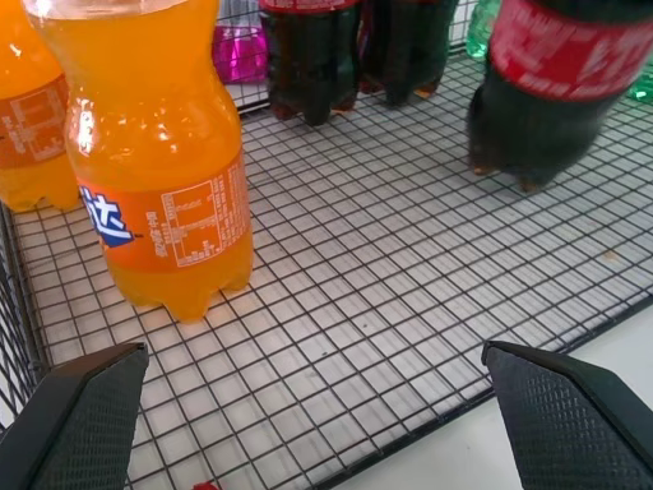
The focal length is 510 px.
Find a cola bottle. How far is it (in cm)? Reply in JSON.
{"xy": [564, 58], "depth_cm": 20.9}
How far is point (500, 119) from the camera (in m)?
0.245
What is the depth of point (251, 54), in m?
0.373
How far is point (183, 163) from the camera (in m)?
0.166
